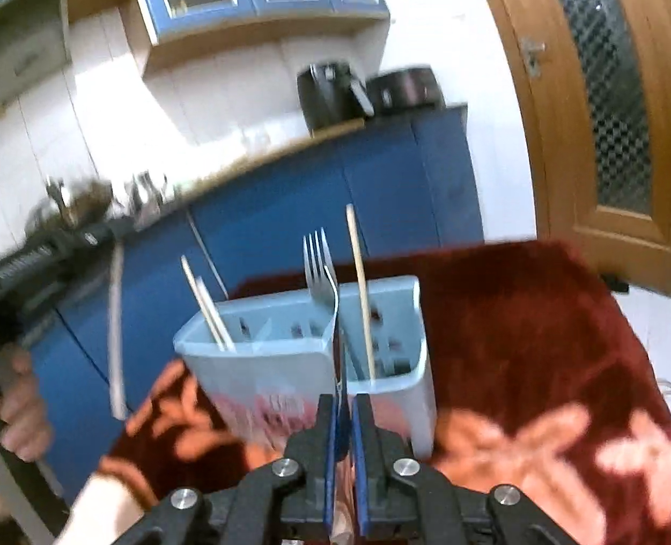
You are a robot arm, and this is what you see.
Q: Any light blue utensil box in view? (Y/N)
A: Y
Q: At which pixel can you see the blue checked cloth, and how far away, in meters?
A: No blue checked cloth visible
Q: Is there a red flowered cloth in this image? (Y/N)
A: Y
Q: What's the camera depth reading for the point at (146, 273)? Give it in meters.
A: 0.666
